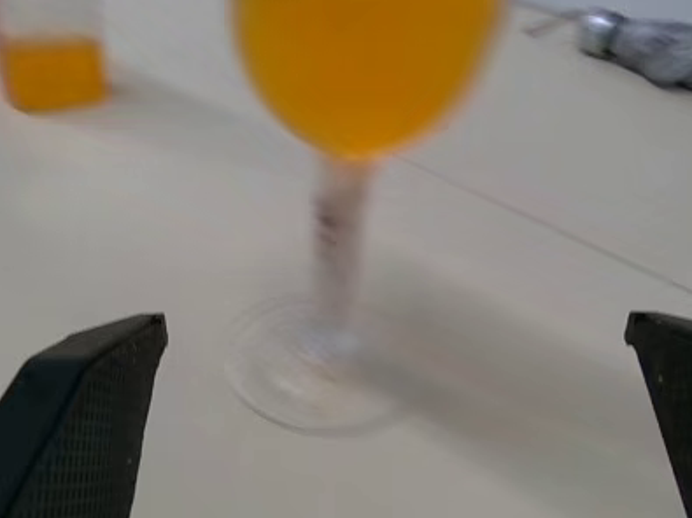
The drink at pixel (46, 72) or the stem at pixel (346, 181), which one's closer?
the stem

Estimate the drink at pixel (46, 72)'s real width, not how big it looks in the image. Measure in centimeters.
3.8 centimeters

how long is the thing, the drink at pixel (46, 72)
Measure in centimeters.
5.5 centimeters

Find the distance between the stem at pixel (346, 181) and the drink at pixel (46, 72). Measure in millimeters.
266 millimeters

